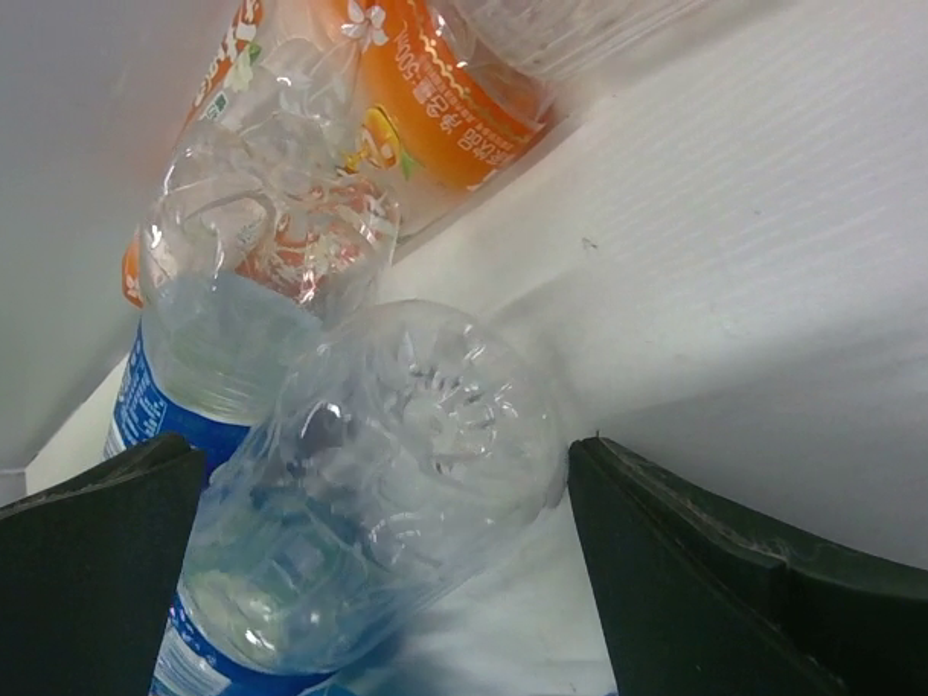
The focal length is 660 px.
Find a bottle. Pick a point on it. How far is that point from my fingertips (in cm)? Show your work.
Where the fingertips would meet: pixel (384, 446), depth ≈ 14.9 cm
Bottle: pixel (386, 486), depth ≈ 15.5 cm
Forward = object depth − fingertip depth = 15.5 − 14.9 = 0.6 cm
Right of the fingertips ≈ 0.0 cm
Down from the fingertips ≈ 1.0 cm
Straight-line distance = √(forward² + right² + down²) = √(0.6² + 0.0² + 1.0²) = 1.2 cm
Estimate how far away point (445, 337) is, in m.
0.156
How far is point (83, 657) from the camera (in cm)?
9.4
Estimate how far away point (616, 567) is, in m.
0.120
